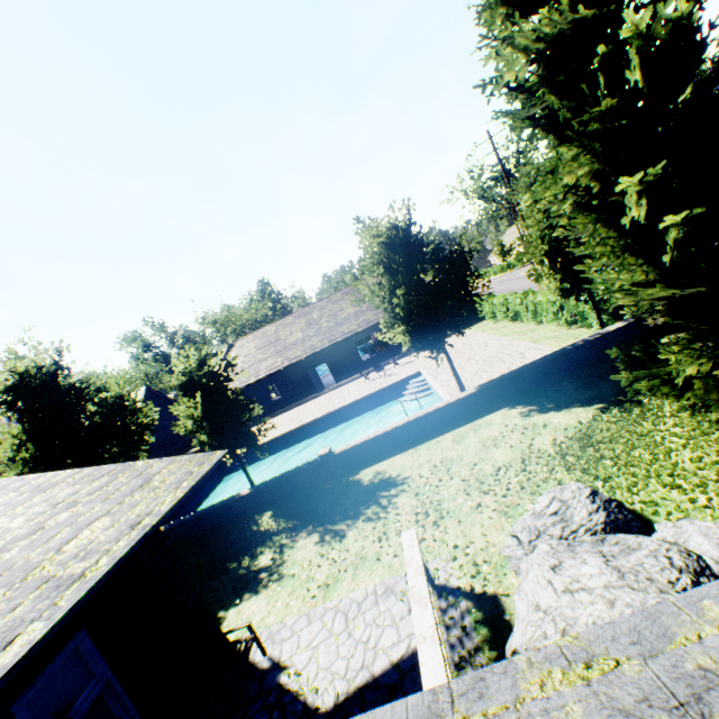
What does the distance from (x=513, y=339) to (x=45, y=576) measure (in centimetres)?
1976

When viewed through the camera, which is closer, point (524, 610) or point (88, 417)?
point (524, 610)

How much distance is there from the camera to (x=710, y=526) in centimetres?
448

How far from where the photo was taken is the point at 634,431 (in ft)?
25.1

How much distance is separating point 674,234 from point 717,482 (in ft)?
13.6

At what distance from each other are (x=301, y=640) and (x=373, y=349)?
1441 inches

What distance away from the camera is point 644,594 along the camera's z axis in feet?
10.9

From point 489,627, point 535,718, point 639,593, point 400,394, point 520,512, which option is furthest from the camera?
point 400,394

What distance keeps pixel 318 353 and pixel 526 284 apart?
77.0 feet

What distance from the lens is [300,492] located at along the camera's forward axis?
42.1 ft

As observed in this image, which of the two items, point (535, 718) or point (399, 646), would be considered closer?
point (535, 718)

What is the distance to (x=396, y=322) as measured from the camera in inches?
503

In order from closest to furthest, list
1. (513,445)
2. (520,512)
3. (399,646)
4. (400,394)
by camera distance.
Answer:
1. (399,646)
2. (520,512)
3. (513,445)
4. (400,394)

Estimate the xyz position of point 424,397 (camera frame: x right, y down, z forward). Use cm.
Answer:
(371, 216, 2062)

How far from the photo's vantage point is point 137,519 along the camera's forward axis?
505 centimetres

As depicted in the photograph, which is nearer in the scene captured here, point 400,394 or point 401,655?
point 401,655

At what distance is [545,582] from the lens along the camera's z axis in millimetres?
3982

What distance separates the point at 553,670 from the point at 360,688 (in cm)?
493

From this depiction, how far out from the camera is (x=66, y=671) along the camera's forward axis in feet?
24.1

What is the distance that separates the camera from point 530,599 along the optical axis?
3984 mm

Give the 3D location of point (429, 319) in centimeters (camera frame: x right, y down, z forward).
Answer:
(257, -146, 1316)

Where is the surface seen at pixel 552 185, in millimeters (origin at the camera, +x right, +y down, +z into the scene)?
(3749, -3378, 6996)

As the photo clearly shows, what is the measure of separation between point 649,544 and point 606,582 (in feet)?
3.20
